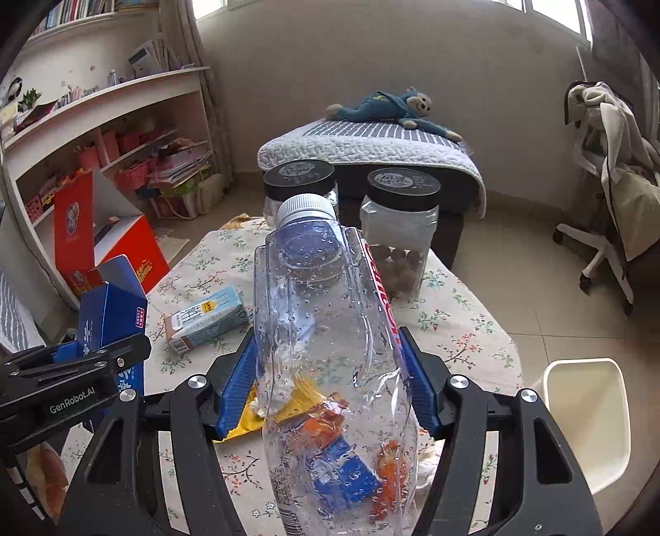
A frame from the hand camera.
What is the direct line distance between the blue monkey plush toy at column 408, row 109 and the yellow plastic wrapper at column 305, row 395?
About 87.9 cm
